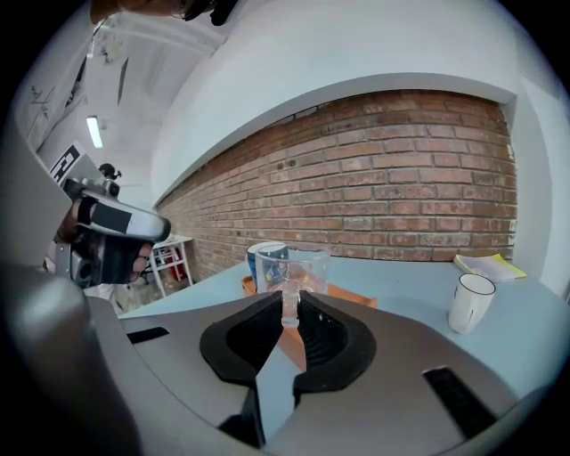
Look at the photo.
<question>What's the z-distance of point (x=205, y=174) from the camera?
A. 101.9 cm
B. 49.3 cm
C. 23.9 cm
D. 210.5 cm</question>
<answer>A</answer>
<question>Measure how far point (x=205, y=174) and point (x=194, y=297) are from each other.
A. 11.3 cm
B. 50.6 cm
C. 107.2 cm
D. 23.9 cm</question>
<answer>C</answer>
<question>Which is closer to where the photo was taken from, point (x=238, y=242) or point (x=204, y=301)?
A. point (x=238, y=242)
B. point (x=204, y=301)</question>
<answer>B</answer>
